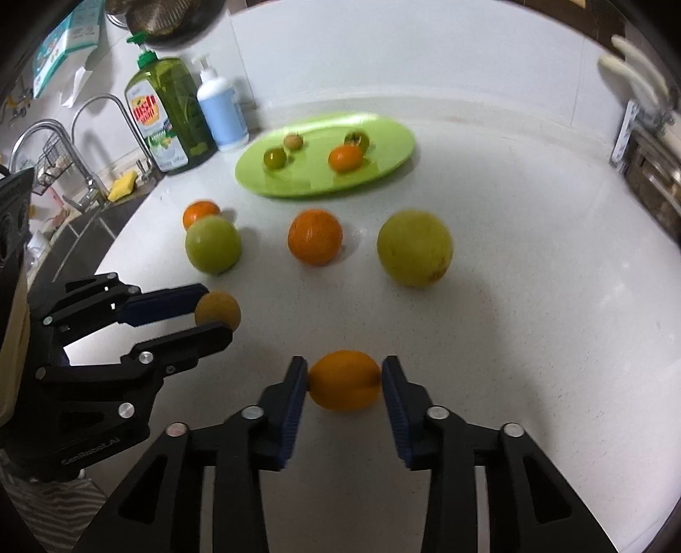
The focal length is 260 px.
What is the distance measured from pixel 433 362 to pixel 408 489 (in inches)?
3.01

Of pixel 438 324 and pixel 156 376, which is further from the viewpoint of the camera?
pixel 438 324

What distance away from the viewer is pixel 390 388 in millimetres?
94

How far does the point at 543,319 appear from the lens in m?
0.147

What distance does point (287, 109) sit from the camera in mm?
364

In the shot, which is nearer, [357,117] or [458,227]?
[458,227]

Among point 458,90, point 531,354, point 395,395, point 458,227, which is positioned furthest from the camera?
point 458,90

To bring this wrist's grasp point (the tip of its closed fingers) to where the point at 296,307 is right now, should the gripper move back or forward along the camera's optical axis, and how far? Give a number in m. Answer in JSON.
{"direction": "forward", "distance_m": 0.051}

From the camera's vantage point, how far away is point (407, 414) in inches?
3.01

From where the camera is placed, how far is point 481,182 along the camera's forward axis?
23.7cm

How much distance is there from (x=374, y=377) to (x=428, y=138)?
33.0 centimetres

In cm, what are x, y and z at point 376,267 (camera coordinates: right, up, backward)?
(2.4, 1.8, -19.1)

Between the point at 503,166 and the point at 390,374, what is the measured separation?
0.298m

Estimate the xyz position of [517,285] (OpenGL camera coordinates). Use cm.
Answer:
(12.9, 0.5, -16.5)

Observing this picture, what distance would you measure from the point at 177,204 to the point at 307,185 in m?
0.206

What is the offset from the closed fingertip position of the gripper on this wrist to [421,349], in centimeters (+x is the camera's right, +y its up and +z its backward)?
(4.6, 0.2, -2.3)

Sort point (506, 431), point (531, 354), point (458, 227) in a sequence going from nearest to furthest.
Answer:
point (506, 431)
point (531, 354)
point (458, 227)

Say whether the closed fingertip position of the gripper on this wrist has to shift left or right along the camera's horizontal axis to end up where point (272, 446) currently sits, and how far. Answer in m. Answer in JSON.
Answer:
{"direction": "left", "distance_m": 0.023}

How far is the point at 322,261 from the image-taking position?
7.23 inches

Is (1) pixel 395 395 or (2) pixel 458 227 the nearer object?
(1) pixel 395 395

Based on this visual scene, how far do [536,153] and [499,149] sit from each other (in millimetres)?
73

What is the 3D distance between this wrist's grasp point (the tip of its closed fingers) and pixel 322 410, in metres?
0.036

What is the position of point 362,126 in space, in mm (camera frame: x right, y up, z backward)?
(26, 233, -316)

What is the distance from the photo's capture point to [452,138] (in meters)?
0.302

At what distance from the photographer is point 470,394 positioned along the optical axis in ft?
0.432

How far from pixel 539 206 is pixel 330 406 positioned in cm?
27.4

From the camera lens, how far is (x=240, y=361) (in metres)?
0.162
